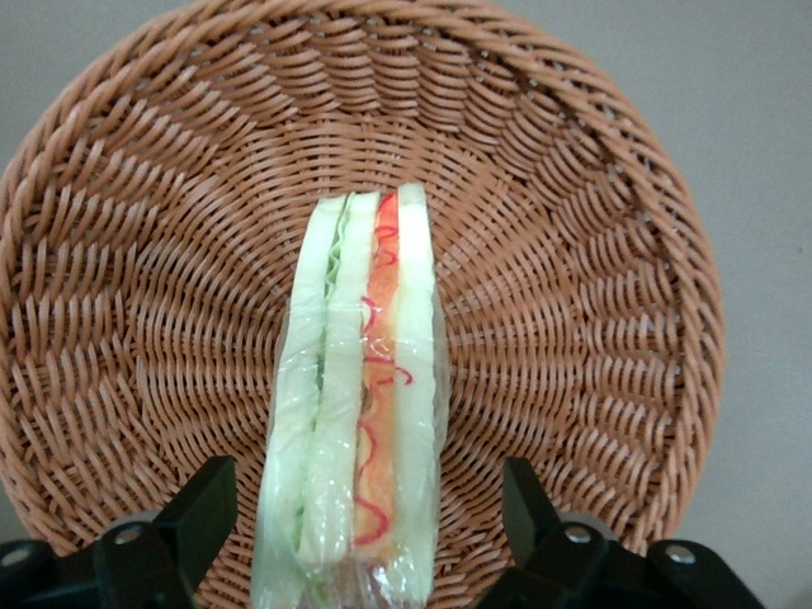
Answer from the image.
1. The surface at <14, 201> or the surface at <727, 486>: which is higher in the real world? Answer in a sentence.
It's the surface at <14, 201>.
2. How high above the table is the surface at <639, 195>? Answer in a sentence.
Its height is 0.059 metres.
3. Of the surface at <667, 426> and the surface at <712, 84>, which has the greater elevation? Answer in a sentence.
It's the surface at <667, 426>.
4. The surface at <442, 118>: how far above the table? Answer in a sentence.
It's 0.021 metres up.
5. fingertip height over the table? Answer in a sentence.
The tips are 0.086 metres up.
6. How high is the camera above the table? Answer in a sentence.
The camera is at 0.240 metres.
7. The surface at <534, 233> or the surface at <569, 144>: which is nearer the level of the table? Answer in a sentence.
It's the surface at <534, 233>.
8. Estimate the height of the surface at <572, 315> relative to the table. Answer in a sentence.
Its height is 0.016 metres.
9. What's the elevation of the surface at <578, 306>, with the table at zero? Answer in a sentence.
It's 0.017 metres up.
